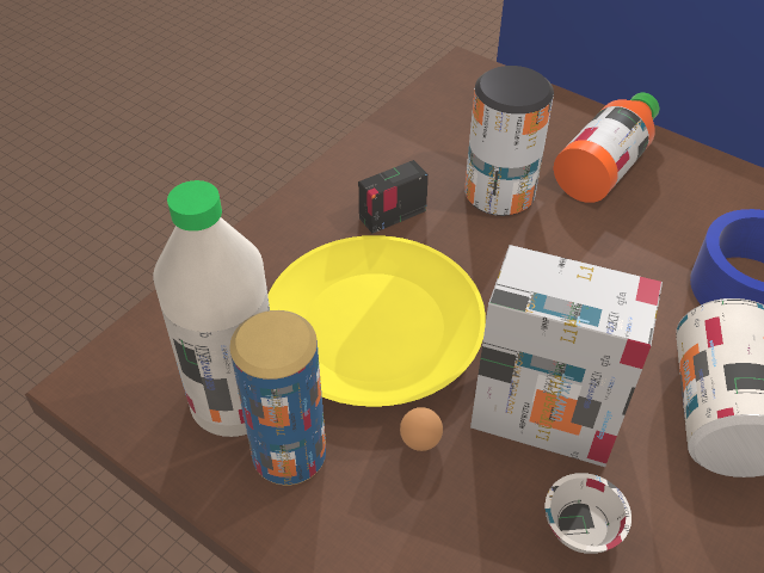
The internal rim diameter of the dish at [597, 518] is 4.9 cm.
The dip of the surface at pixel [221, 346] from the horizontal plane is 90 degrees.
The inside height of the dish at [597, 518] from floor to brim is 2.0 cm.
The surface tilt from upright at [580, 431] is 0 degrees.
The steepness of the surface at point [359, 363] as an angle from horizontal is 0 degrees.
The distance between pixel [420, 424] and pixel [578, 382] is 11.6 cm.
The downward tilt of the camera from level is 48 degrees.
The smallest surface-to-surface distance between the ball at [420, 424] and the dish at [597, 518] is 8.4 cm.
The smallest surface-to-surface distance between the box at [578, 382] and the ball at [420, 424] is 2.3 cm.
